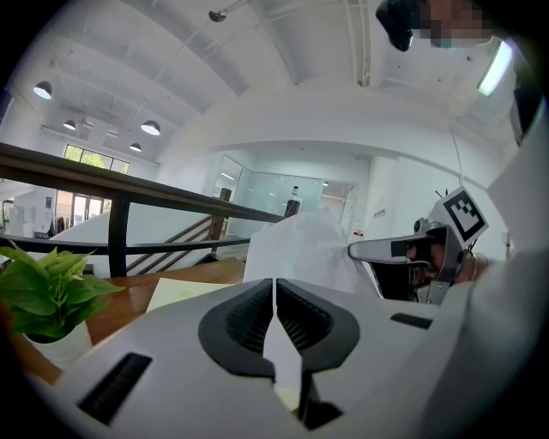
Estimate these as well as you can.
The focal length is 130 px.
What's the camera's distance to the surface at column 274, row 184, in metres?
about 3.98m
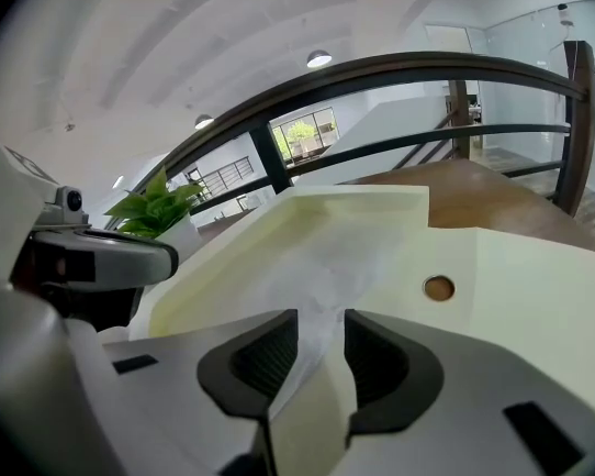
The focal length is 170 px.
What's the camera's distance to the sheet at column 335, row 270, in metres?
about 0.17m
